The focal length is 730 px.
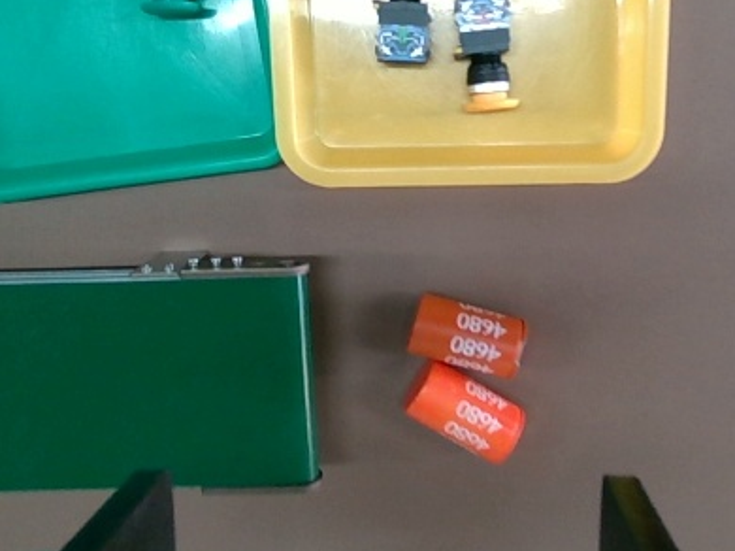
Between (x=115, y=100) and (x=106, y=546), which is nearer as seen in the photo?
(x=106, y=546)

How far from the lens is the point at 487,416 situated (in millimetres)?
530

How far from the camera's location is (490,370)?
523 mm

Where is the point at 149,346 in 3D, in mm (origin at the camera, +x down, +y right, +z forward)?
(46, -143, 504)

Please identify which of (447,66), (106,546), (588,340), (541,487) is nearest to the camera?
(106,546)

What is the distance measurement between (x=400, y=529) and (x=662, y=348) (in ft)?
0.84

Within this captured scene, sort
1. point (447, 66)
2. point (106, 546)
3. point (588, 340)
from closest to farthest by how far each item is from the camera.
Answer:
point (106, 546) → point (447, 66) → point (588, 340)

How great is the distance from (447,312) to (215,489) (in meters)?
0.20

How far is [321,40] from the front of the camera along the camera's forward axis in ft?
1.67

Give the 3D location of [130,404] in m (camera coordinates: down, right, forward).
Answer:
(0.086, -0.158, 0.516)

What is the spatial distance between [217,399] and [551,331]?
0.25 meters

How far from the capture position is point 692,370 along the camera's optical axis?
54.8cm

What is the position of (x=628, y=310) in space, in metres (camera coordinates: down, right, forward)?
(0.027, 0.198, 0.540)

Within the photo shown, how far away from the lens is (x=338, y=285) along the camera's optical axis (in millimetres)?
556

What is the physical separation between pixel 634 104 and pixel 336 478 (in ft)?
1.20

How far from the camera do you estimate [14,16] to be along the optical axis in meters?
0.52

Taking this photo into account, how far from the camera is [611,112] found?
0.50 metres

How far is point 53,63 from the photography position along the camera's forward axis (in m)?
0.53

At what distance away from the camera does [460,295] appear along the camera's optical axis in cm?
54.9

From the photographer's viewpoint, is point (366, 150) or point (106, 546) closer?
point (106, 546)

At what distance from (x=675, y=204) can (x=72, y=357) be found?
0.43 meters

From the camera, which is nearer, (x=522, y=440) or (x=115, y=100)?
(x=115, y=100)

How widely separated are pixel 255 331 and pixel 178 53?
0.20 meters
